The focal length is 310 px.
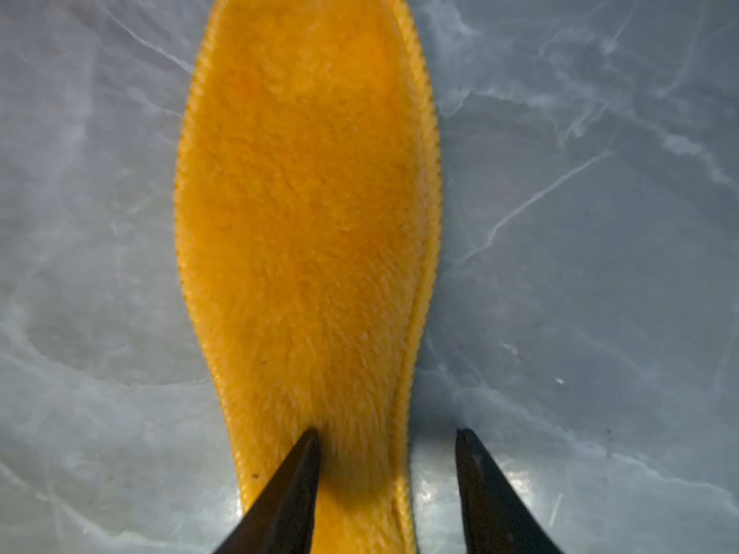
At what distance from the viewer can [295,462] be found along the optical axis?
8.1cm

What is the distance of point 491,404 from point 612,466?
43 millimetres

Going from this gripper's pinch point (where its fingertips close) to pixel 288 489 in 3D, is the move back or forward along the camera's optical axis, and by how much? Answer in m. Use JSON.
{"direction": "back", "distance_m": 0.023}

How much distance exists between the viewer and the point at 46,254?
0.114 meters

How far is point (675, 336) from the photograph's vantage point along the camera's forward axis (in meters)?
0.090

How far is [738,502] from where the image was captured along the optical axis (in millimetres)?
93

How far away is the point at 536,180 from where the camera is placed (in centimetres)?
9.2

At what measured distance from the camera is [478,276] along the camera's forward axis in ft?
0.317

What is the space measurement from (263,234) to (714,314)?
0.139 meters

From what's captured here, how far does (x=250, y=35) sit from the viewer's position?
9.3 cm

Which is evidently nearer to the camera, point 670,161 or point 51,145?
point 670,161

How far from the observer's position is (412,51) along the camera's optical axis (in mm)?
88

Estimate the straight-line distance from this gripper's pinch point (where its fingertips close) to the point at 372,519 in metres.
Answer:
0.022

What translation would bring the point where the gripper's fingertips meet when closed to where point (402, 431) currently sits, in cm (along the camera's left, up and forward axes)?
(-0.4, 0.4, 0.1)

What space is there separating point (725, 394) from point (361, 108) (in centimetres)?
13.9

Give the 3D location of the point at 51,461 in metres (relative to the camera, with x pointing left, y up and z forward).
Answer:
(0.115, -0.063, 0.121)

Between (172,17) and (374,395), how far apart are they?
0.418 feet

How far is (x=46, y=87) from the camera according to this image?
0.354ft

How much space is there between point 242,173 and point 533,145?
8.9 centimetres

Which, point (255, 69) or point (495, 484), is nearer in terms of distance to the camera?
point (495, 484)

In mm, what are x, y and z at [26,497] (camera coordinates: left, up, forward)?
(126, -76, 124)

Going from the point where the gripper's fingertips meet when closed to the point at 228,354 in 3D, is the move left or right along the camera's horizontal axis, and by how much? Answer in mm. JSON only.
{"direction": "left", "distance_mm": 51}

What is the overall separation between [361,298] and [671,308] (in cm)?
9.5

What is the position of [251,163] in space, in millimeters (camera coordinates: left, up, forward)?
(35, 32, 96)
